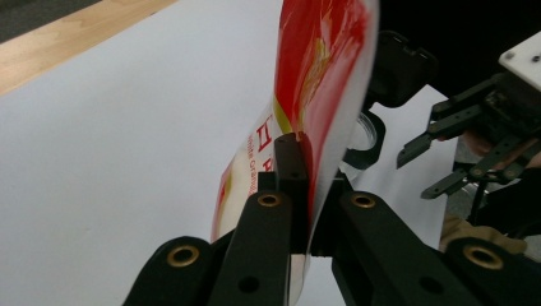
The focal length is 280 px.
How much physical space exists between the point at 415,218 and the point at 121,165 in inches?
14.38

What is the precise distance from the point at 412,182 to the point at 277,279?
1.320ft

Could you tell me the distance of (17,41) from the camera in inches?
13.26

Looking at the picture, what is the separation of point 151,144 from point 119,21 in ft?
0.729

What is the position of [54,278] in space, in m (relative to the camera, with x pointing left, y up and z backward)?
(0.177, -0.103, -0.225)

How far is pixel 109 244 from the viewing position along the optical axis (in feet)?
0.813

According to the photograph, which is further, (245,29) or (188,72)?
(245,29)

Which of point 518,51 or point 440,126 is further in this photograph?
point 440,126

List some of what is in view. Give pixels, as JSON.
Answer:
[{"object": "bag", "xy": [319, 77]}]

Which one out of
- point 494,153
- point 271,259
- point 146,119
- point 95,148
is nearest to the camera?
point 271,259

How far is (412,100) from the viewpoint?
0.488 m

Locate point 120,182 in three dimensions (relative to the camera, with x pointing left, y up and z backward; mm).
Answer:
(150, -30, -276)

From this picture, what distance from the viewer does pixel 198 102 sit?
352 mm

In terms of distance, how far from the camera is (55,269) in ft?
0.746

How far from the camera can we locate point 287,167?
90mm

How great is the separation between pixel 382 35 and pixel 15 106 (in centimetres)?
37.5

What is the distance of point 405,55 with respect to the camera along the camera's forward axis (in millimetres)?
266

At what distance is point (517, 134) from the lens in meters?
0.234
